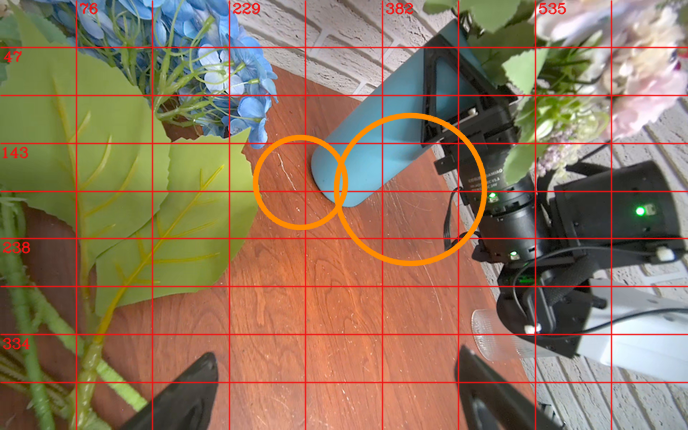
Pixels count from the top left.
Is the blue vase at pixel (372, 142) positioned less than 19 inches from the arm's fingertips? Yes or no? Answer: Yes.
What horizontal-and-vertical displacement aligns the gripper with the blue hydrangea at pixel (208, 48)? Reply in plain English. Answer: 4.4 inches to the left and 4.8 inches up in the tool frame.
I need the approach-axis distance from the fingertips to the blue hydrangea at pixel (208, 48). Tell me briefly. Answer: Around 7.8 inches forward.
